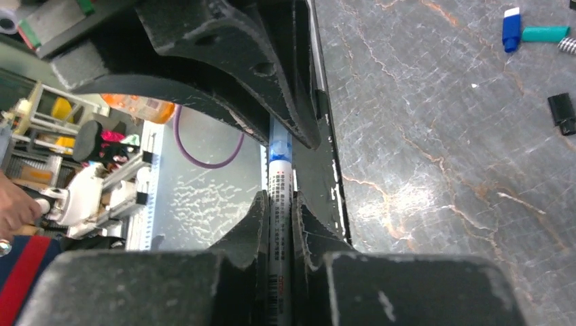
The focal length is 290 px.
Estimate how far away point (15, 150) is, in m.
2.97
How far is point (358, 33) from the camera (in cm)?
40.5
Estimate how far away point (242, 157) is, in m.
0.50
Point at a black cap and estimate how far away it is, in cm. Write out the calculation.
Location: (558, 101)
Endpoints: (557, 94), (569, 134)
Size in the image = sqrt((569 - 557)**2 + (134 - 94)**2) = 42 px
Actual size ~ 3.4 cm
Depth = focal length * actual size / size in the image = 290 * 3.4 / 42 = 23.5 cm
